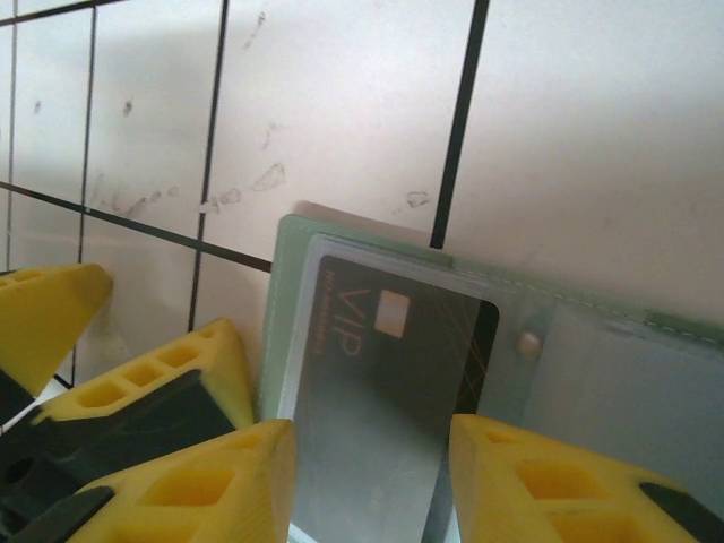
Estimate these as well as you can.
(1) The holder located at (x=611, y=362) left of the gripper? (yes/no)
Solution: no
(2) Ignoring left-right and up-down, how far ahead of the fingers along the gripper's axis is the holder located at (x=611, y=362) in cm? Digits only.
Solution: 1.0
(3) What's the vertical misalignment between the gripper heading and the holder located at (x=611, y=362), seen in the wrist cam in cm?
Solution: 1.3 up
